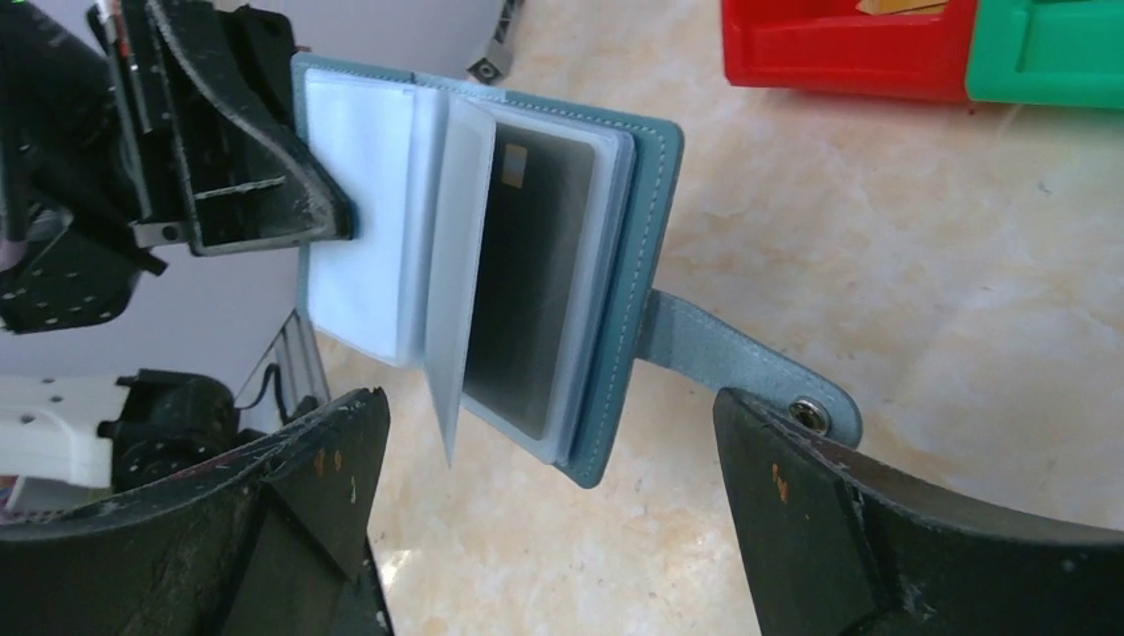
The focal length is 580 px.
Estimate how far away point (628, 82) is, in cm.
41.4
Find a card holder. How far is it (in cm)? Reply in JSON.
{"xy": [399, 135], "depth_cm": 18.7}
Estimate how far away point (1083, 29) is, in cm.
16.9
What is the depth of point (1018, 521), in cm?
6.9
